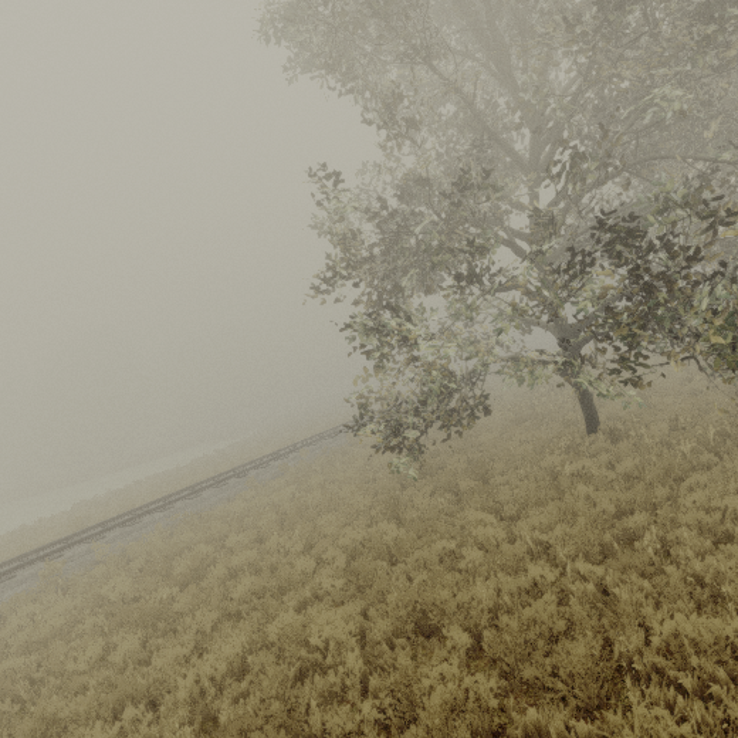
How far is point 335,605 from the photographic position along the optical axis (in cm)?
793

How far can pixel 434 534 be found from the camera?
939cm

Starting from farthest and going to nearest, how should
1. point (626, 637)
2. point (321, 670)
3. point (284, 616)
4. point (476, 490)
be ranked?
point (476, 490) > point (284, 616) > point (321, 670) > point (626, 637)

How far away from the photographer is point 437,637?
241 inches

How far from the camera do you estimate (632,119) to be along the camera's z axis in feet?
33.1

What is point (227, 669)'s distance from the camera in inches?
253

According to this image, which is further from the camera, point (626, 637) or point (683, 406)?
point (683, 406)

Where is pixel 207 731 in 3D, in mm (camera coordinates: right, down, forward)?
(-1942, 4425, 5568)

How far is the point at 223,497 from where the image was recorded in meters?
17.7

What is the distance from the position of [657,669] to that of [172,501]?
17165mm

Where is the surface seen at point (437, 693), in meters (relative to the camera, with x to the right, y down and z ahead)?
(0.66, 3.06, 4.19)

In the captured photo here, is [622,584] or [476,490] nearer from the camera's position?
[622,584]

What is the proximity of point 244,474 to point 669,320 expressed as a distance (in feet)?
57.8

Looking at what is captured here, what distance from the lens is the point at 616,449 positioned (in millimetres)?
10434

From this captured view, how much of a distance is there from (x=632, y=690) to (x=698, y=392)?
14172 millimetres

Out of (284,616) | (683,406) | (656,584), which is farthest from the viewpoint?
(683,406)

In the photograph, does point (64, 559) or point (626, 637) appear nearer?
point (626, 637)

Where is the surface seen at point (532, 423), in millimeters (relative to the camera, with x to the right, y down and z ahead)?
(6076, 2043, 16370)

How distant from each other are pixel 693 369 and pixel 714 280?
33.8ft

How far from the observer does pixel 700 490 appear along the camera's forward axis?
710 centimetres

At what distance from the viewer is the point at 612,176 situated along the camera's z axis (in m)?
10.8

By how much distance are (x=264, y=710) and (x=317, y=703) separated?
691 millimetres
